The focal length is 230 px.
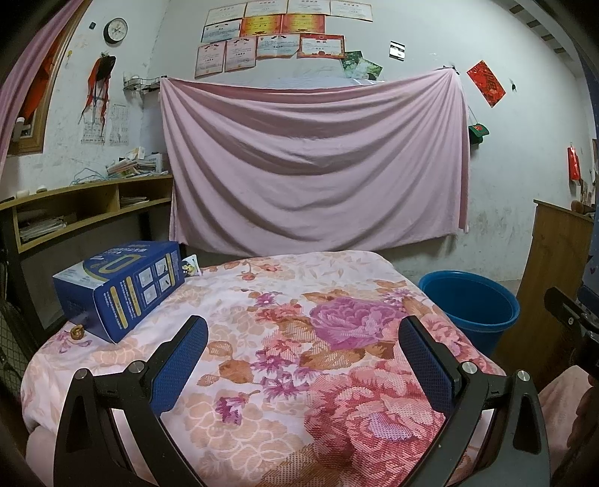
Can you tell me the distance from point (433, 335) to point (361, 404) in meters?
0.135

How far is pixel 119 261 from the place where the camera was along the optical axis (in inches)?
9.52

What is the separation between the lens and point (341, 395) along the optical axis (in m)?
0.156

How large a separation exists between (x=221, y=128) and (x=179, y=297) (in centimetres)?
108.6

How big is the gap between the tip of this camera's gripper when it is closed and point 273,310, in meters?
0.158

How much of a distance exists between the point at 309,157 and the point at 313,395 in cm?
113.6

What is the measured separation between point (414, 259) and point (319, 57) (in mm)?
1370

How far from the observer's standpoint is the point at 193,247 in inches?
52.32

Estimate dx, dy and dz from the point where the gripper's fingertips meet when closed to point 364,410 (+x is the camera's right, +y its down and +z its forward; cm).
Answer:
(4.8, 8.3, 0.7)

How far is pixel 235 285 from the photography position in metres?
0.352

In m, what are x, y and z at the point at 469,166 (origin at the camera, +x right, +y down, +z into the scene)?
(1.017, -0.519, 1.042)

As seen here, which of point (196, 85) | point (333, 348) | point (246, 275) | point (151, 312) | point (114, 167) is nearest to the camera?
point (333, 348)

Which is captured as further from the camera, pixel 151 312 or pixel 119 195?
pixel 119 195

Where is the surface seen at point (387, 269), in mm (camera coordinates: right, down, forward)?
(169, 32, 428)

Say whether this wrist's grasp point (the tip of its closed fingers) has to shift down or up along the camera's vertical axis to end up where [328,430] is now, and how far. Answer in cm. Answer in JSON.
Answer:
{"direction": "down", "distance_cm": 8.8}

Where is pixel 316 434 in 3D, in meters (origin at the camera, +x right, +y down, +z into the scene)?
(0.011, 0.124, 0.121)

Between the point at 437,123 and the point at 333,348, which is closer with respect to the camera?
the point at 333,348

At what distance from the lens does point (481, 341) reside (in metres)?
0.298

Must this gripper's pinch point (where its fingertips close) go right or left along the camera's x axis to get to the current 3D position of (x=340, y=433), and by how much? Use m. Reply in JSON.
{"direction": "right", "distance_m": 0.027}

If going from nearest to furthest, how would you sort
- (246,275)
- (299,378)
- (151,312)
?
(299,378)
(151,312)
(246,275)

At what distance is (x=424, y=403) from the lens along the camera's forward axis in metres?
0.132

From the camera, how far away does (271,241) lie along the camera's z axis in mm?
1220

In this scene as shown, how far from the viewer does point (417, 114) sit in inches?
40.21

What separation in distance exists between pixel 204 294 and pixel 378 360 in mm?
248

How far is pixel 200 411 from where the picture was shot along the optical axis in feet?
0.432

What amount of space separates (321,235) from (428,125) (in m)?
0.918
